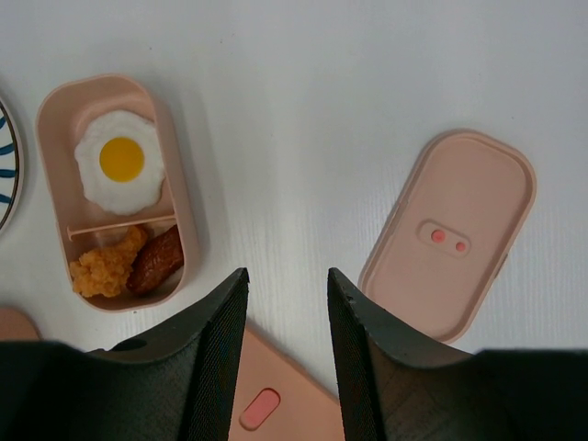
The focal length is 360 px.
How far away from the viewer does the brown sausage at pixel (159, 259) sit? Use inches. ~12.0 in
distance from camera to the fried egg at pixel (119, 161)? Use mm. ~318 mm
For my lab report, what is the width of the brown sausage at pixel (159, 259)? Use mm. ~33 mm
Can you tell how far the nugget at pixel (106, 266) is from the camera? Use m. ~0.276 m
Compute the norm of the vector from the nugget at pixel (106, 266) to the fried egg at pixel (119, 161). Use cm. ~9.9 cm
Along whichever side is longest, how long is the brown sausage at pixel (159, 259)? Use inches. ~2.5 in
